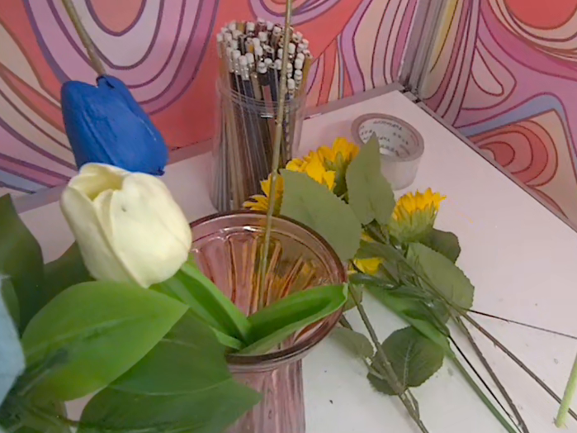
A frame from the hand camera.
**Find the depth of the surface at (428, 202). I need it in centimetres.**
60.4 centimetres

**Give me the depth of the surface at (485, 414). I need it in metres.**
0.502 metres

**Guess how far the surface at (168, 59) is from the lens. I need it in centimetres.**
67.6 centimetres

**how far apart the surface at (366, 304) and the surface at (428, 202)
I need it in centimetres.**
12.5 centimetres

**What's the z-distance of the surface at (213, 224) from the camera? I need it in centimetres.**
34.0 centimetres

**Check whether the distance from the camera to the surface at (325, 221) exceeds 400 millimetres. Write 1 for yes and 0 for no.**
1

